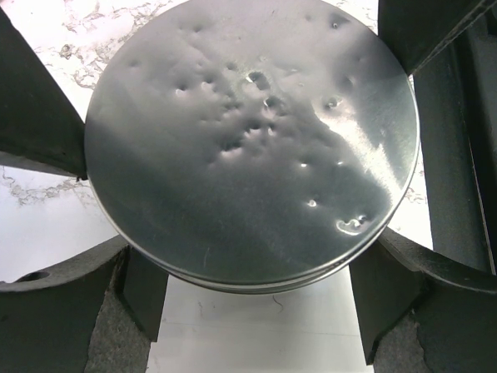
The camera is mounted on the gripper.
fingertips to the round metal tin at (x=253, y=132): 0.078 m
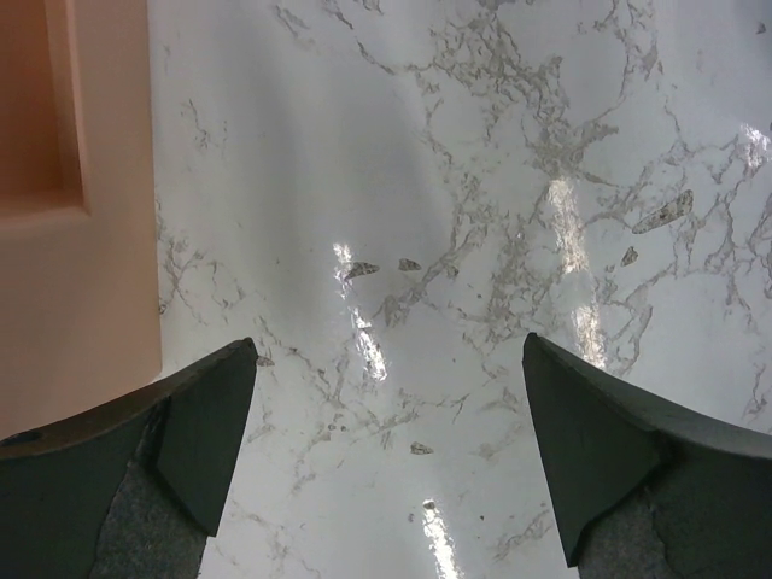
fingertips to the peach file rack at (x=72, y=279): 0.102 m
